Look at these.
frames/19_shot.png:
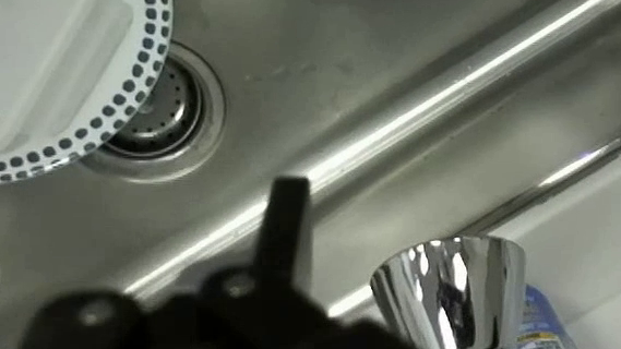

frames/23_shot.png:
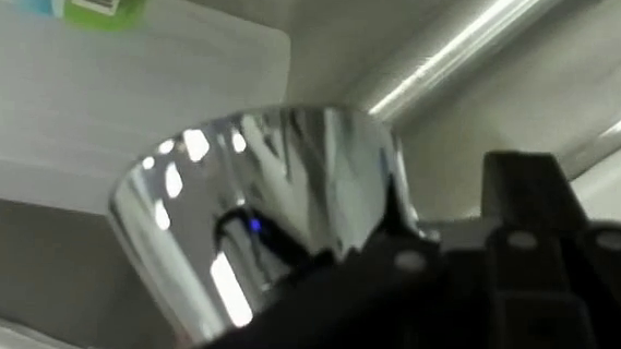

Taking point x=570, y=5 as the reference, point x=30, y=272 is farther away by 133 mm.
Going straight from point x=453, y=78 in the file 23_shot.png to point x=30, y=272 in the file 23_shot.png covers 302 mm.
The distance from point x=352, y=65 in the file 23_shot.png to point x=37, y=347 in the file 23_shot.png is 262 mm.
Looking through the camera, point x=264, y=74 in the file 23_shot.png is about 455 mm away.
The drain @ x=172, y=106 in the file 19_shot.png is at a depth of 567 mm.
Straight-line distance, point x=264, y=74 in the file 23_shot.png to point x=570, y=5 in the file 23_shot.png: 173 mm.
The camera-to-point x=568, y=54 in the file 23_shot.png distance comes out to 413 mm.
